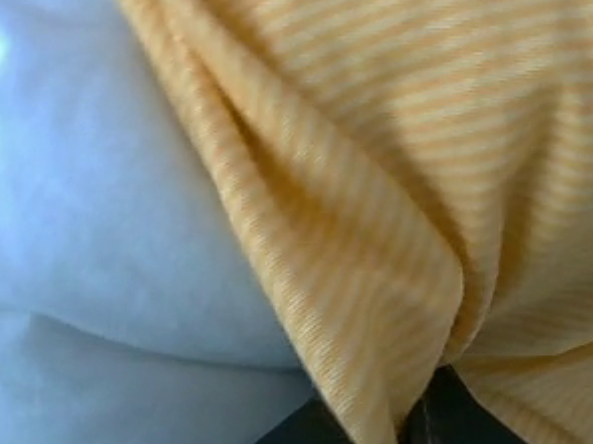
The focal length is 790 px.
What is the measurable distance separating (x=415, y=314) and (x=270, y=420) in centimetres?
2.9

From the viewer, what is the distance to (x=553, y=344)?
0.417ft

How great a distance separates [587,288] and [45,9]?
0.093 metres

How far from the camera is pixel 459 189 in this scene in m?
0.102

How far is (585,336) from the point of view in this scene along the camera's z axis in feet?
0.415

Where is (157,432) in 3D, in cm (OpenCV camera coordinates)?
(-2.0, 3.1, 11.8)

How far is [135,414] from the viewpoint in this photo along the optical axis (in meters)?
0.118

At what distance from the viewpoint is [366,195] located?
10.0cm

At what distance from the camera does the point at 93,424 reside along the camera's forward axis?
12.0cm

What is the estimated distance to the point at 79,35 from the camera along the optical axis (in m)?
0.120

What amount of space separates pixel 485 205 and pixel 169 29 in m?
0.048

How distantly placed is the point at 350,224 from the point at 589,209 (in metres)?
0.034

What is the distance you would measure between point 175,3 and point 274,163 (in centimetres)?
2.6

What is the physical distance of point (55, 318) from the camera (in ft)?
0.382

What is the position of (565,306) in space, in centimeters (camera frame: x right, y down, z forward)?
(4.3, 1.4, 12.4)

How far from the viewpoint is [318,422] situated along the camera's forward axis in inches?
3.79

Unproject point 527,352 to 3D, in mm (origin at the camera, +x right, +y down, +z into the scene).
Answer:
(38, 22, 128)

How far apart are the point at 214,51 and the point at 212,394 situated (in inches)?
1.91
